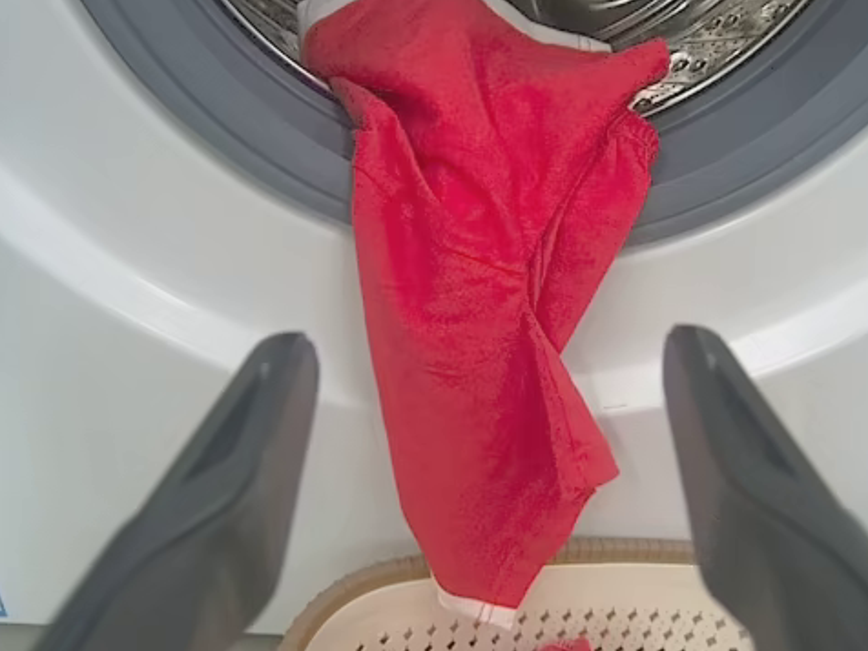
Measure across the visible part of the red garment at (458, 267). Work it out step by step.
True size ≈ 23.5 cm
Edges: (421, 549), (492, 10)
Size in the image = √((492 − 421)² + (549 − 10)²) = 544 px
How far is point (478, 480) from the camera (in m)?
0.36
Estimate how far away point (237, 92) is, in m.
0.32
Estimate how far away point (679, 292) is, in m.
0.38
